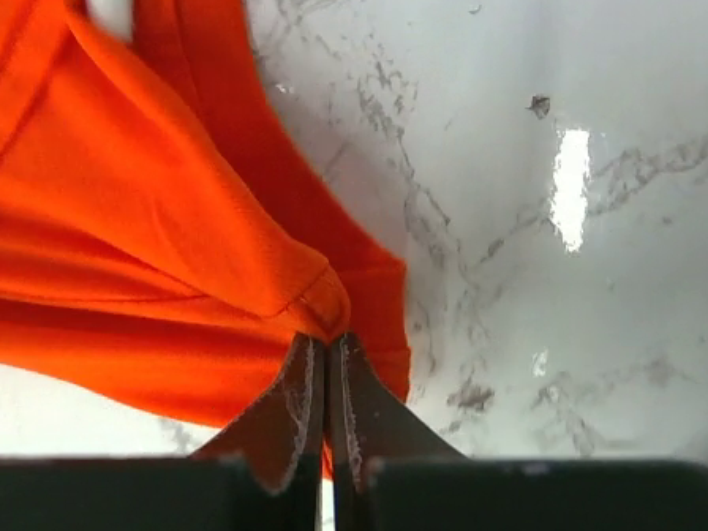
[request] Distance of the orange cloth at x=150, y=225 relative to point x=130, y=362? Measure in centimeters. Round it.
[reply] approximately 5 centimetres
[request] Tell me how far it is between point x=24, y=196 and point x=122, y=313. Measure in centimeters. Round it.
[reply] approximately 4 centimetres
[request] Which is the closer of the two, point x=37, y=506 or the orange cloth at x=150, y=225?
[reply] point x=37, y=506
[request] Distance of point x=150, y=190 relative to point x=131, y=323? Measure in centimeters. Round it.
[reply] approximately 4 centimetres
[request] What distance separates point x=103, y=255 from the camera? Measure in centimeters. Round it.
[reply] approximately 18 centimetres
